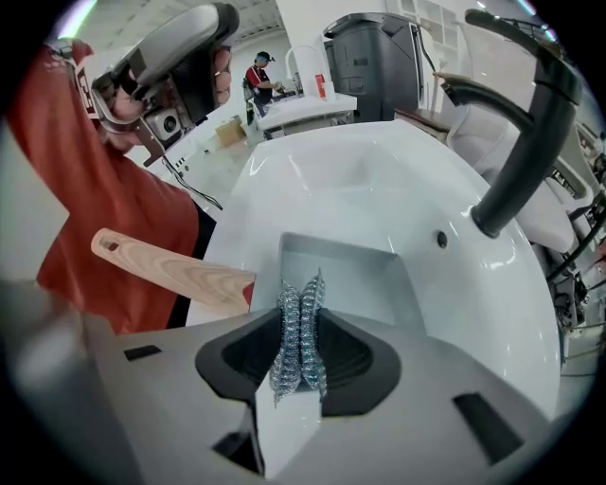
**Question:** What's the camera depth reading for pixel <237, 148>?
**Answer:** 286.1 cm.

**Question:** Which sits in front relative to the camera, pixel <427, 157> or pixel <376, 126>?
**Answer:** Pixel <427, 157>.

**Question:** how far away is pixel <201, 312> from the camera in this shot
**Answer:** 11.3 cm.

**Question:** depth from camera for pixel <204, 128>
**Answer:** 273.0 cm.

